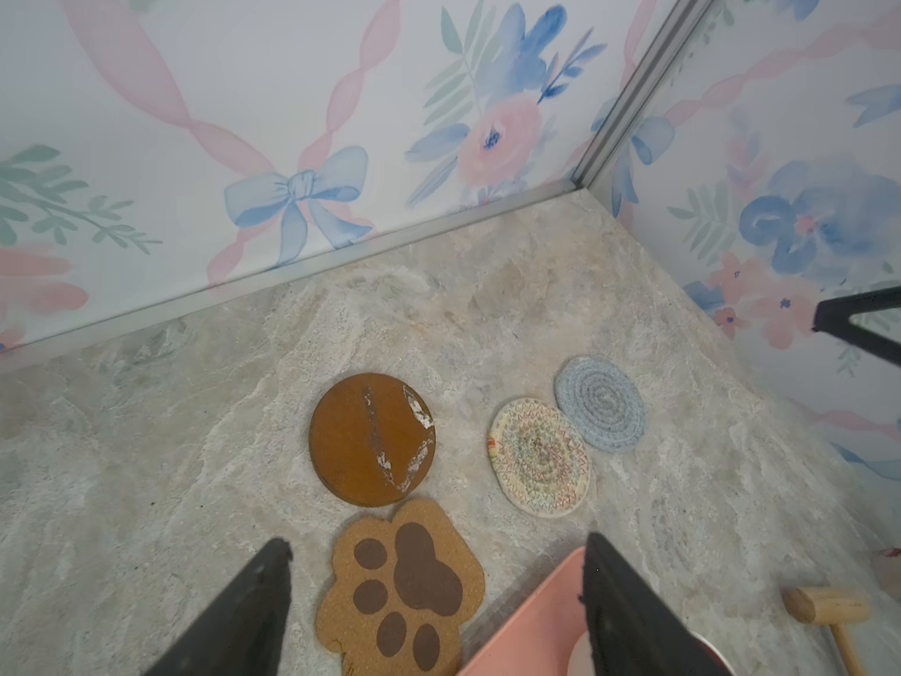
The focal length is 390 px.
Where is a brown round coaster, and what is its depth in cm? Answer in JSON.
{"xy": [370, 423], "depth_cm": 34.0}
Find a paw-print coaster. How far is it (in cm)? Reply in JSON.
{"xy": [410, 586], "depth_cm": 28.9}
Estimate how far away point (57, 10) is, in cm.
20.5
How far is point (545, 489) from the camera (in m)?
0.35
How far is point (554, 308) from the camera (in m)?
0.48
